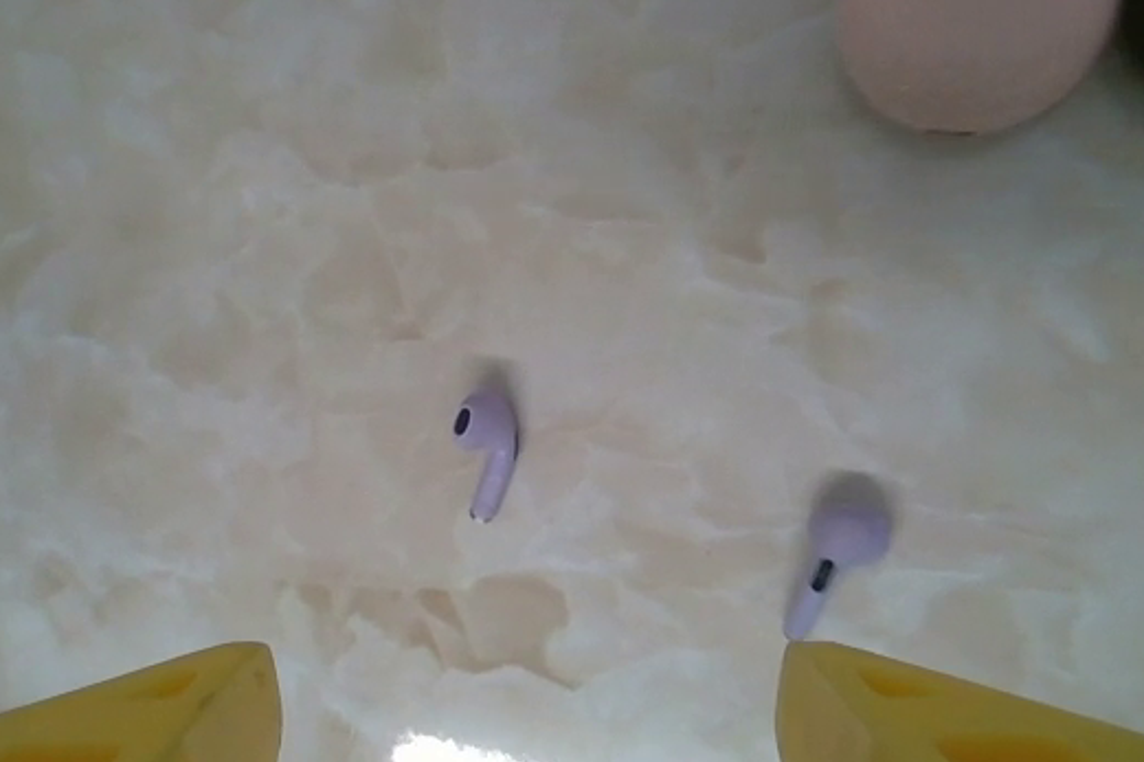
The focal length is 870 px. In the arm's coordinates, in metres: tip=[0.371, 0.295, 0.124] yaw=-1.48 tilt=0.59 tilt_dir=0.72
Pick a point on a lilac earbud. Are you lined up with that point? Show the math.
Lilac earbud: pixel (486, 424)
Going straight down, the gripper lands at: (703, 519)
Error right in the picture ≈ -0.048 m
Error up in the picture ≈ 0.021 m
Picture right, in the arm's axes = (cos(yaw), sin(yaw)) = (cos(-1.48), sin(-1.48)) = (0.091, -0.996)
Picture up, in the arm's axes = (-sin(yaw), cos(yaw)) = (0.996, 0.091)
Move = error right × picture right + error up × picture up = -0.048 × (0.091, -0.996) + 0.021 × (0.996, 0.091) = (0.017, 0.050) m
Goal = tip + move = (0.371, 0.295) + (0.017, 0.050) = (0.388, 0.345) m
Length of the move = √(0.017² + 0.050²) = 0.053 m
Lined up (within 0.02 m)? 0.053 ≥ 0.02, so no
